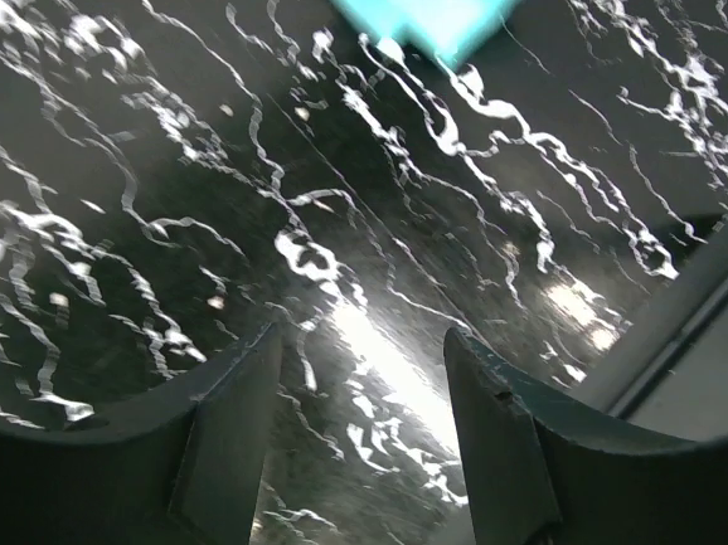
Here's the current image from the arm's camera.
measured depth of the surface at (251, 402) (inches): 5
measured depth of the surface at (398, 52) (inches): 14
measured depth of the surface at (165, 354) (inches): 11
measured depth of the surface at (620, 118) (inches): 14
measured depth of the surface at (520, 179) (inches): 13
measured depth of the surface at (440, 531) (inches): 12
